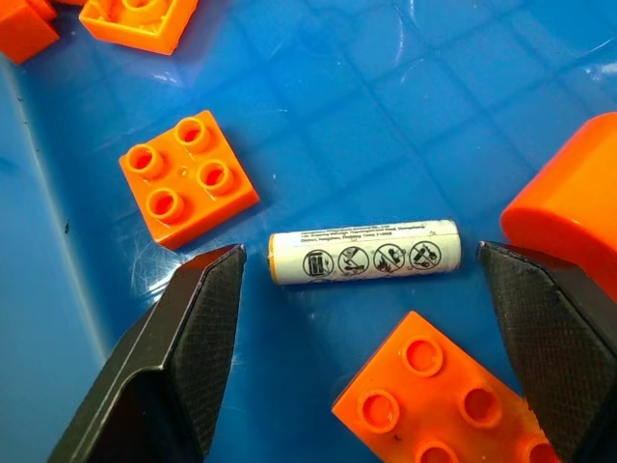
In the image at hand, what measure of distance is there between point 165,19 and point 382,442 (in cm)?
14.3

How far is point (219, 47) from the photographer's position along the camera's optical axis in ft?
0.46

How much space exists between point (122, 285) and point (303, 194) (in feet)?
0.20

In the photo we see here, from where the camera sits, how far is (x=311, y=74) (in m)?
0.13

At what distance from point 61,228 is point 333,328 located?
8.7 cm

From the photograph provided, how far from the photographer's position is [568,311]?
65mm

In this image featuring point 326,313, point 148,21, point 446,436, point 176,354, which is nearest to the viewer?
point 176,354

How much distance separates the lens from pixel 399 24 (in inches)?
5.38

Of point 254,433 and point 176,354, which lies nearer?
point 176,354

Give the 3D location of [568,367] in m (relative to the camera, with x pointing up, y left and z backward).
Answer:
(-0.024, -0.046, -0.065)

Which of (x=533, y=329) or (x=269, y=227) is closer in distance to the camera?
(x=533, y=329)

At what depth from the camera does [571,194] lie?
8.6cm

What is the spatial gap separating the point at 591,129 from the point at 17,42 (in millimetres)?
184

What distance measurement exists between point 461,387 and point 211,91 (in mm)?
120

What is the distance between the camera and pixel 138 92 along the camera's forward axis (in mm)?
135

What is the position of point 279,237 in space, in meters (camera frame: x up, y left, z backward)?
(-0.002, 0.007, -0.105)

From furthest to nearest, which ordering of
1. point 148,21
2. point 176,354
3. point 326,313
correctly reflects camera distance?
point 148,21 > point 326,313 > point 176,354

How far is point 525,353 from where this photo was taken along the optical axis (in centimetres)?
7.7

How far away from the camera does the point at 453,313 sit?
0.10m

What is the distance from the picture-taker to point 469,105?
0.12 meters

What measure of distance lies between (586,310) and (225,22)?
0.474 feet

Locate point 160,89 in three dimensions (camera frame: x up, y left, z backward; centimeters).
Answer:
(5.1, 5.1, -13.5)

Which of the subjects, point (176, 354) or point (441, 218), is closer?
point (176, 354)
